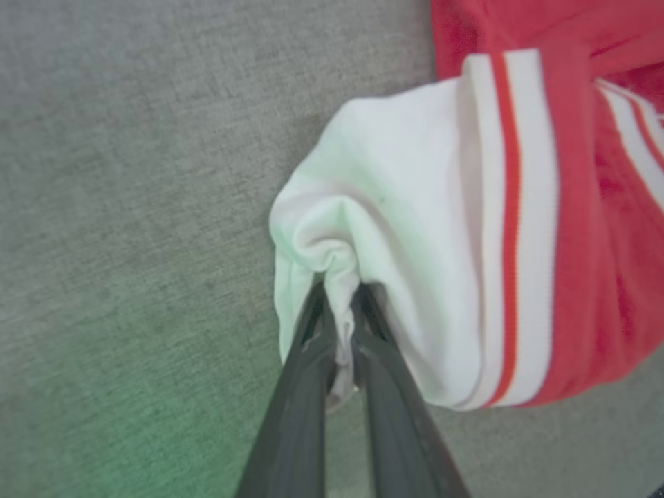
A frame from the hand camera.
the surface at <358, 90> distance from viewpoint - 11 centimeters
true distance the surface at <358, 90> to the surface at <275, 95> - 3 centimeters
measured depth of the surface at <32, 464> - 9 centimeters
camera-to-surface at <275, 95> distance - 11 centimeters
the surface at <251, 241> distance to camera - 11 centimeters
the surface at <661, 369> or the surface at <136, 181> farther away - the surface at <661, 369>
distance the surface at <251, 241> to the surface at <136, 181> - 4 centimeters
